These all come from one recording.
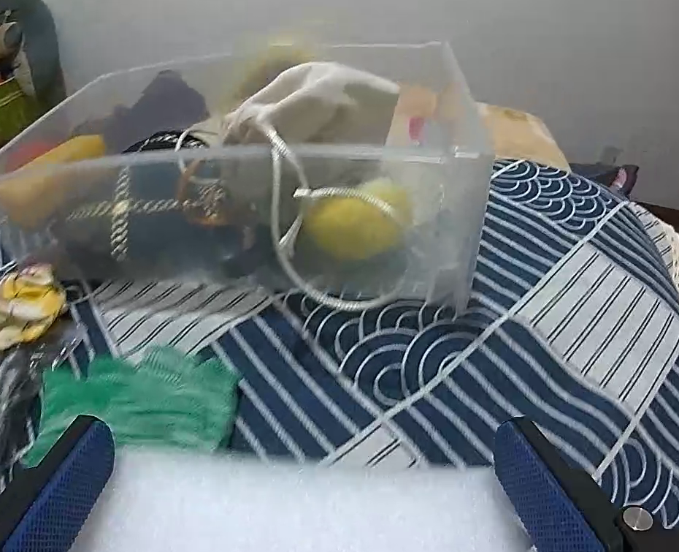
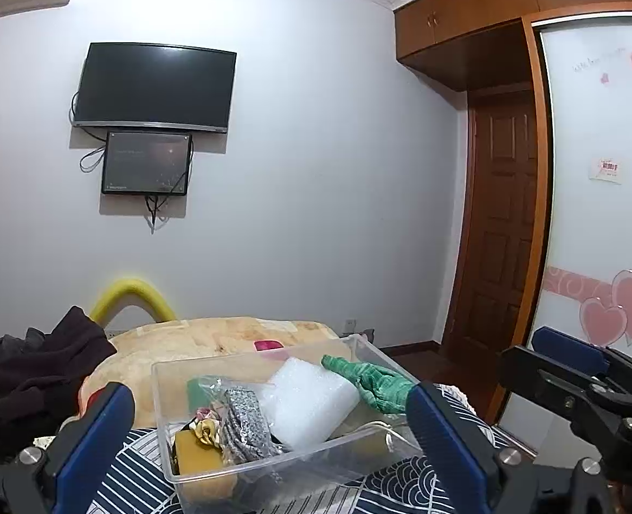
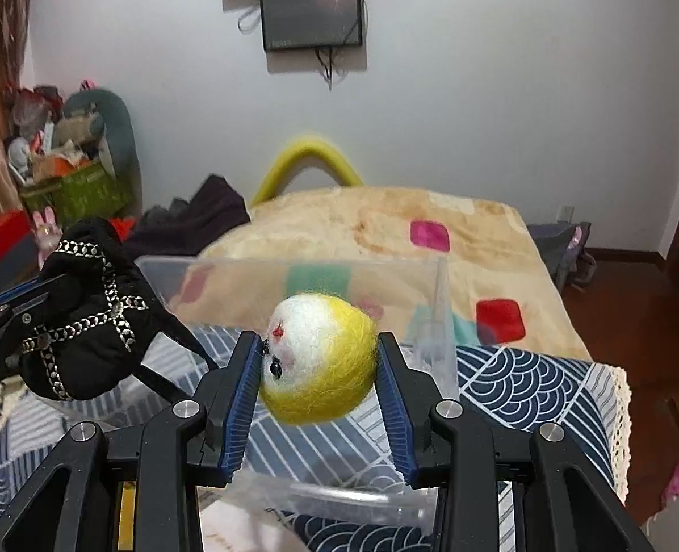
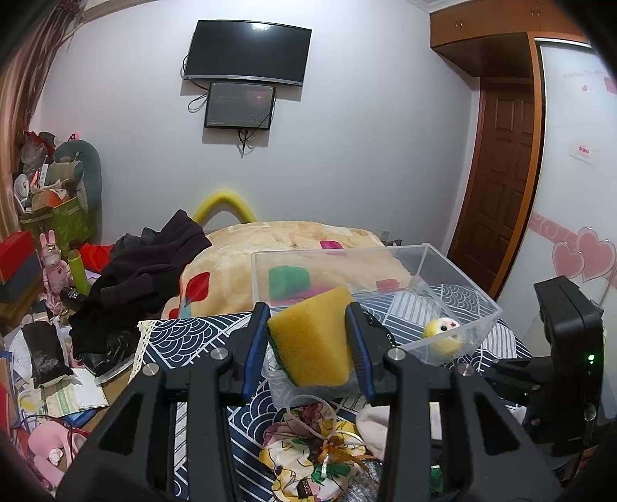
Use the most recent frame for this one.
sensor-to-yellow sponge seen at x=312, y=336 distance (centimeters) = 10.2
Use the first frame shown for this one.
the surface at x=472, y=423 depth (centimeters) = 15.5
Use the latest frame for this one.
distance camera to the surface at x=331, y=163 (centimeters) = 152.4
